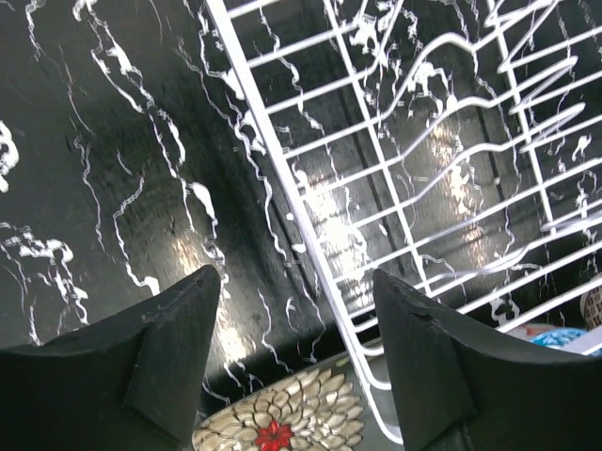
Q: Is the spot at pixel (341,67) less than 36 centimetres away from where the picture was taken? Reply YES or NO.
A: YES
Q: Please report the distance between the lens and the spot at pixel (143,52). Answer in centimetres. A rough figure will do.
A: about 23 centimetres
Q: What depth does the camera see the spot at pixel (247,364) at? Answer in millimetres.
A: about 278 millimetres
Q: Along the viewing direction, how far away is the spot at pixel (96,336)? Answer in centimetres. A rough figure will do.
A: about 8 centimetres
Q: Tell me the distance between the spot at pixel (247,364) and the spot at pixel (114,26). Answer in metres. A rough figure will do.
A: about 0.25 metres
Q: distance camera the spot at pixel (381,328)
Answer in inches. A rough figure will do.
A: about 5 inches
